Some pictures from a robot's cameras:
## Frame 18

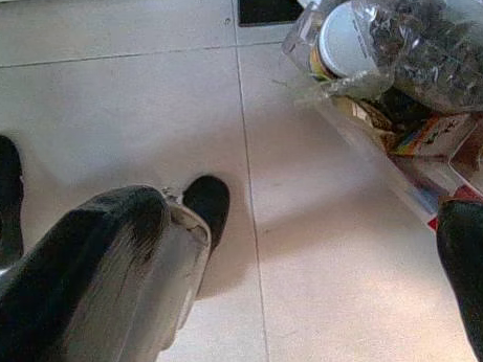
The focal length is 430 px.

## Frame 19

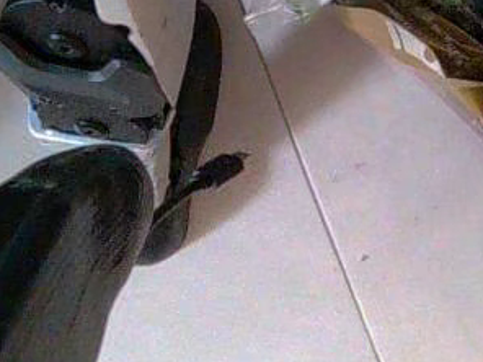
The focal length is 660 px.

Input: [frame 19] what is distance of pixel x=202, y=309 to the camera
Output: 57.3 centimeters
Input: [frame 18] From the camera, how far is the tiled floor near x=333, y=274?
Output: 65.9 centimeters
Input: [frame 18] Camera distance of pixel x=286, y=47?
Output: 62.8 centimeters
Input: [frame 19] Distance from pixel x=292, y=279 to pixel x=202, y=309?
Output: 7.8 centimeters
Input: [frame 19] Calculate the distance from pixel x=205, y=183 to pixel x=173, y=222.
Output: 4.3 centimeters
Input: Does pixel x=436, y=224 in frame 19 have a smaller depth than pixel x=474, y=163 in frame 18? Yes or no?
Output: no
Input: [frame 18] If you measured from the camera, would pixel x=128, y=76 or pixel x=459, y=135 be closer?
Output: pixel x=459, y=135
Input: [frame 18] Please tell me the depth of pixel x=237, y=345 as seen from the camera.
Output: 67.8 centimeters
